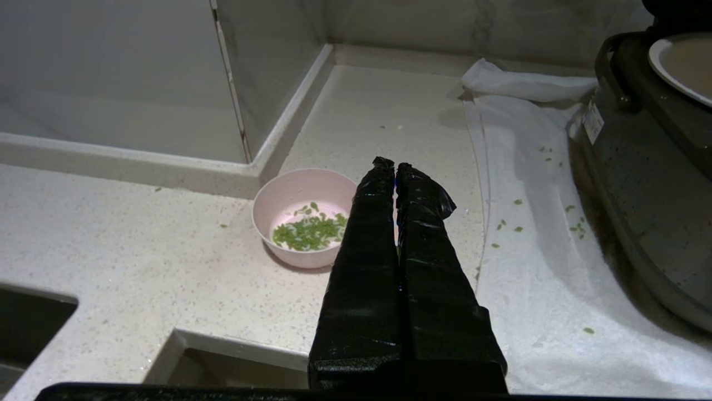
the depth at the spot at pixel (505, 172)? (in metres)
about 0.491 m
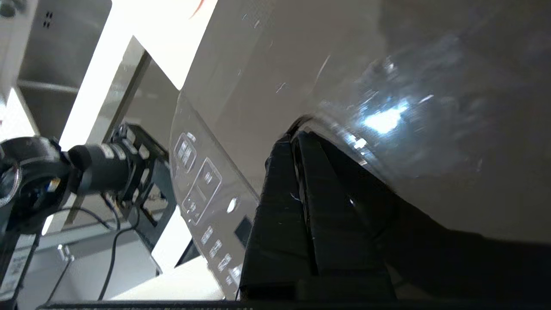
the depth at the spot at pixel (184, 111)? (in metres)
about 0.209 m
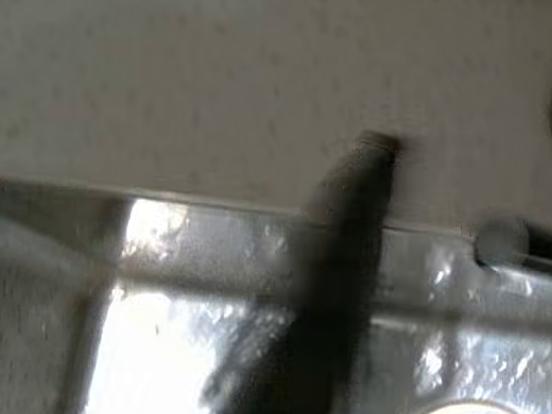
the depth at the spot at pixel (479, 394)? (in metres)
about 0.406 m
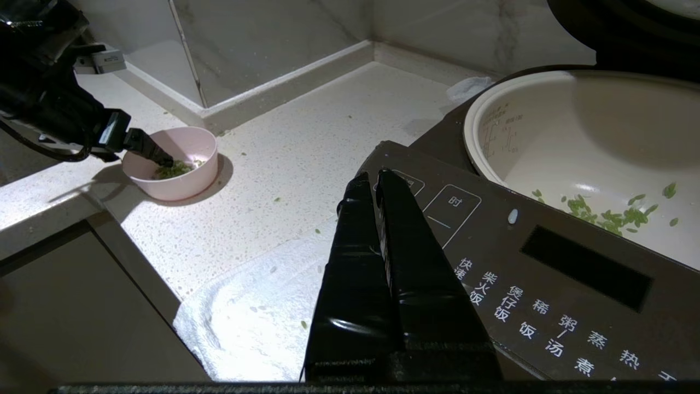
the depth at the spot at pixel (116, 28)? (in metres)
about 0.640 m
